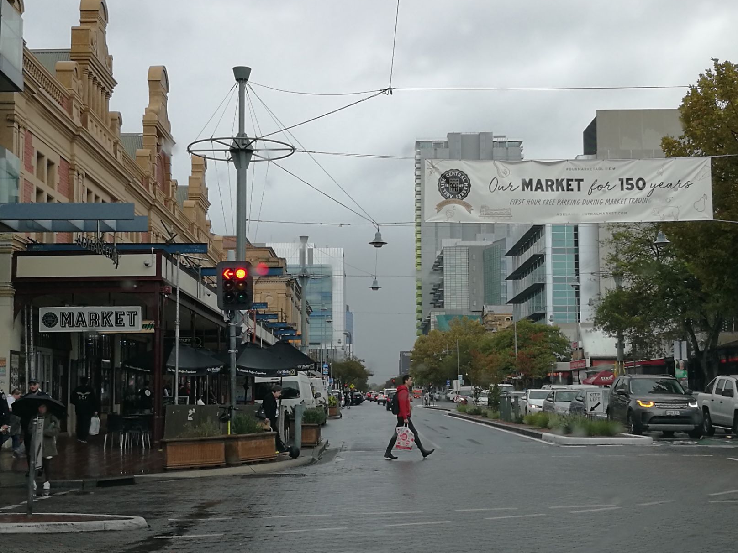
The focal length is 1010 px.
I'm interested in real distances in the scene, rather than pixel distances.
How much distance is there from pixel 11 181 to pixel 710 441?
20114mm

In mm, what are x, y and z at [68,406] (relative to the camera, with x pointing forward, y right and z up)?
(35074, -10444, -4534)

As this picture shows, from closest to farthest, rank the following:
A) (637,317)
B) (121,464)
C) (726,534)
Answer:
(726,534) → (121,464) → (637,317)

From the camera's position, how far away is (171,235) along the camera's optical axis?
29.6m

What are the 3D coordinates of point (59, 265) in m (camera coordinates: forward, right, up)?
(27.80, -8.51, 0.31)

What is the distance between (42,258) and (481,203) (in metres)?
13.0

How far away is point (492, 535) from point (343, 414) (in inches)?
2240

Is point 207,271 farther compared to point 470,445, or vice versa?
point 207,271

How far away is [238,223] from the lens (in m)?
23.1

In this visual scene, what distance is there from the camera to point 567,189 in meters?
21.7

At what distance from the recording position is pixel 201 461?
20330 mm

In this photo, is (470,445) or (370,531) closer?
(370,531)

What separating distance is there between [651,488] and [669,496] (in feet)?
3.69

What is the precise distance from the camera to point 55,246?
29238 millimetres

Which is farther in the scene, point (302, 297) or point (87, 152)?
point (302, 297)

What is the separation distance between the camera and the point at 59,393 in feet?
112

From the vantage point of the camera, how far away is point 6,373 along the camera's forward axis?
89.0ft

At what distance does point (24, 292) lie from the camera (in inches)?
1091

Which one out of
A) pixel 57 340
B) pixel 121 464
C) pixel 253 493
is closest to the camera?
pixel 253 493

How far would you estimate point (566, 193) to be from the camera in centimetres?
2173

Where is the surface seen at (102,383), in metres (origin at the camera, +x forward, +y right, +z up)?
(39.15, -10.34, -4.14)

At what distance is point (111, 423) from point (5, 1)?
10671 millimetres

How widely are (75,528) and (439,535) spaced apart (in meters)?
4.29
